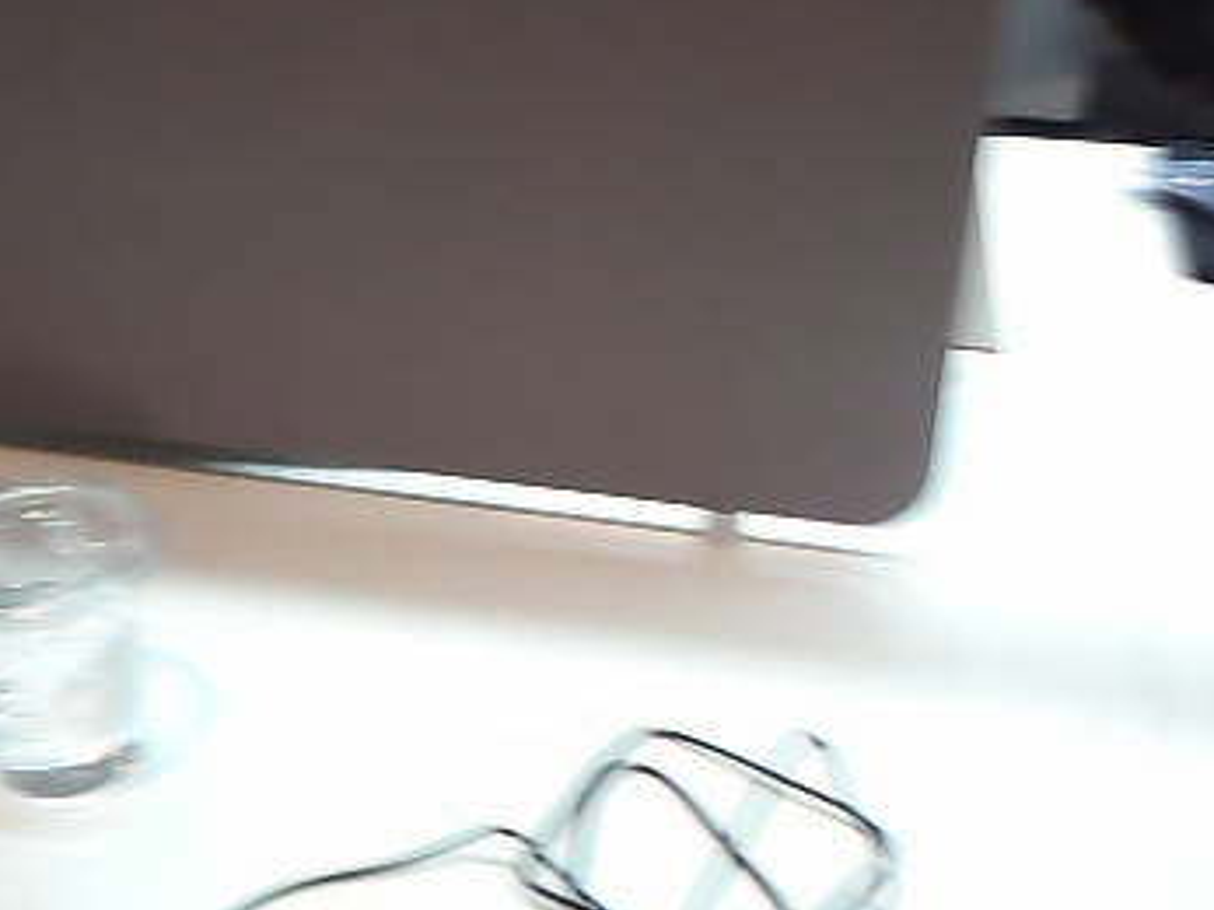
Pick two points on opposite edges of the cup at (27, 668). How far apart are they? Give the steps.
True size ≈ 11.9 cm
Edges: (27, 488), (27, 792)
Size in the image = 792 - 488 = 304 px
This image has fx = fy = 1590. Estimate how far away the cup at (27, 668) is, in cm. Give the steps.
Distance from the camera = focal length * true size / size in the image = 1590 * 11.9 / 304 = 62.2 cm
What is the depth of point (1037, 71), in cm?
371.6
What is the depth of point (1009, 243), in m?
1.178
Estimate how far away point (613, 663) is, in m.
0.719
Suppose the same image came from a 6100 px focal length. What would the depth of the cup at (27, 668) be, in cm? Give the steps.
Distance from the camera = focal length * true size / size in the image = 6100 * 11.9 / 304 = 238.8 cm
